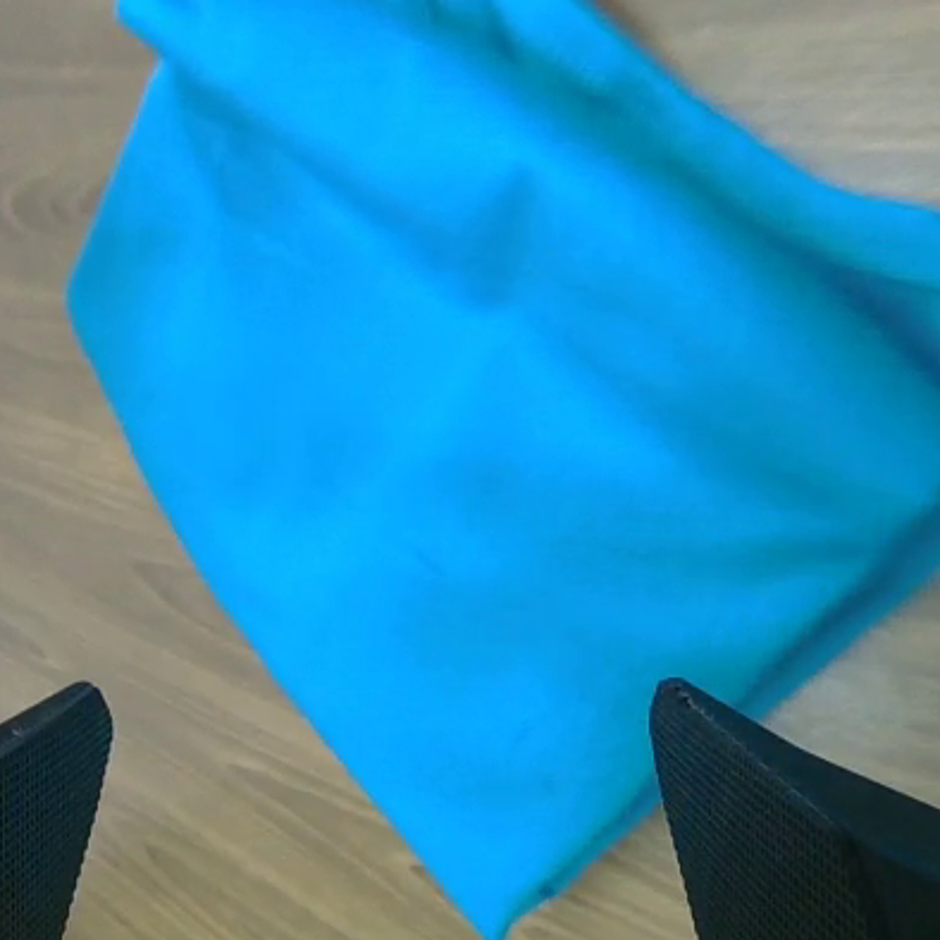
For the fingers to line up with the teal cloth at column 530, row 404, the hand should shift 3.6 cm right.
